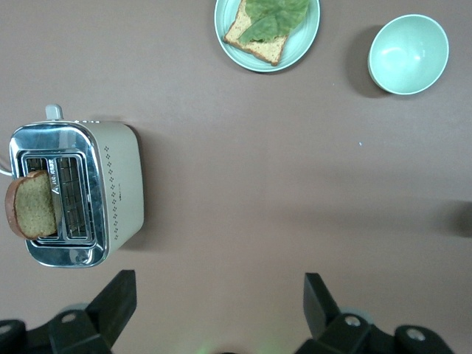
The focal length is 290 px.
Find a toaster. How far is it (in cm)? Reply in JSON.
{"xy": [91, 160], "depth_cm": 45.5}
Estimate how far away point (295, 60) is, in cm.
55.4
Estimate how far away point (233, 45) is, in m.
0.56
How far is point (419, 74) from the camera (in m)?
0.54
